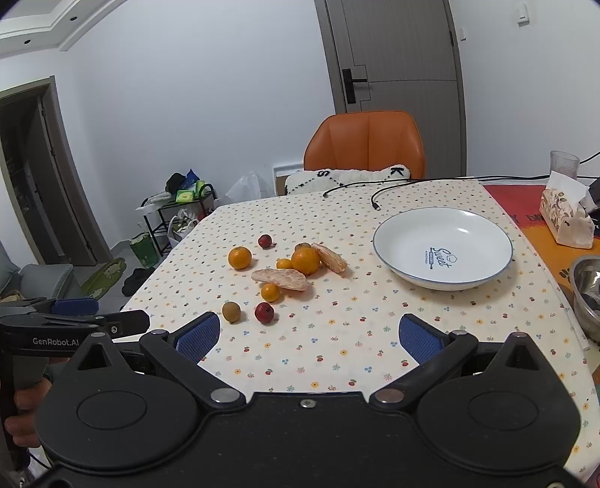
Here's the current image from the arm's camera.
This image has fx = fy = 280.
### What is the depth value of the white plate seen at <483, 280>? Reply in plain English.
The camera is 28cm from the white plate seen at <483, 280>.

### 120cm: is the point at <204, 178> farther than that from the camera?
Yes.

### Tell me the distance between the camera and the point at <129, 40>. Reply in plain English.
145cm, roughly.

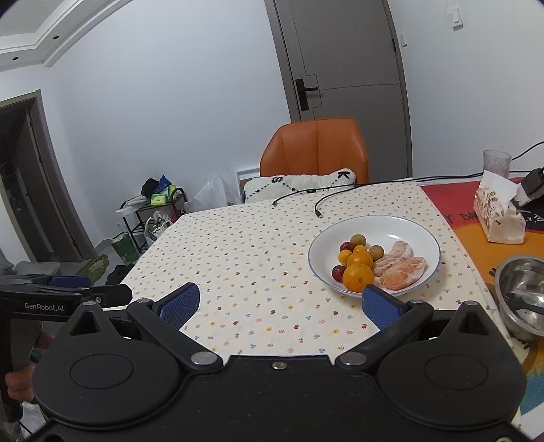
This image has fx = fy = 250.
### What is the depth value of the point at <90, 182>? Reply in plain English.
The camera is 214cm from the point at <90, 182>.

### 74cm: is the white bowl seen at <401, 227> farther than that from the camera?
No.

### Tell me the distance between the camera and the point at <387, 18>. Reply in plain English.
127cm, roughly.

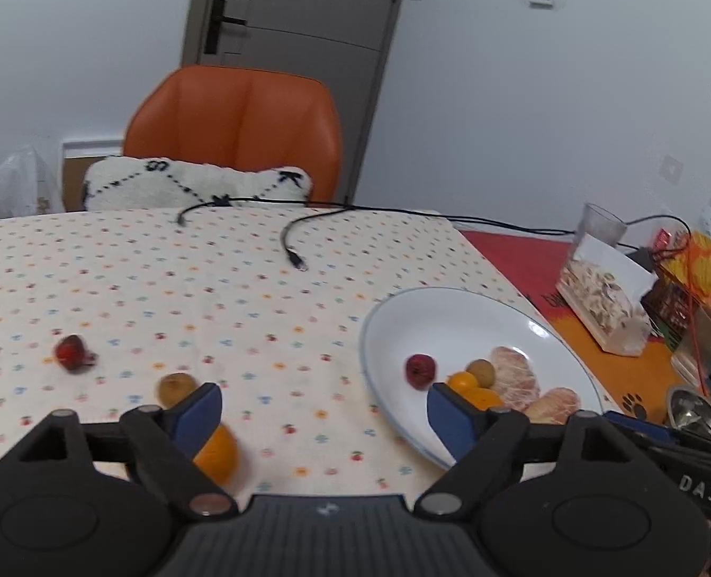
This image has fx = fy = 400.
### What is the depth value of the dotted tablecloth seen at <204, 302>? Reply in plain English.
The camera is 32cm from the dotted tablecloth seen at <204, 302>.

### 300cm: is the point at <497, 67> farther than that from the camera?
No.

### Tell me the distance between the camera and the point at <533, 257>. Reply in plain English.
61cm, roughly.

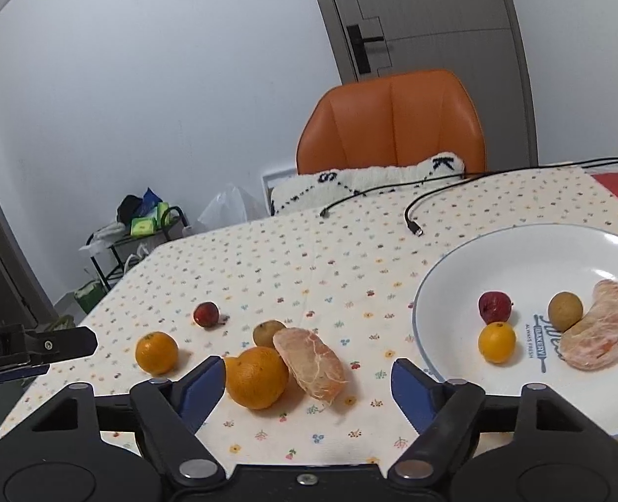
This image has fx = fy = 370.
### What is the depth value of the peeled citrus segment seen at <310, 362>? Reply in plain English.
The camera is 23cm from the peeled citrus segment seen at <310, 362>.

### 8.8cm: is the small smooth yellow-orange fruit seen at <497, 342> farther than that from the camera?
Yes.

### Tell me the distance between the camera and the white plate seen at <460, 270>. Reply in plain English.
27cm, roughly.

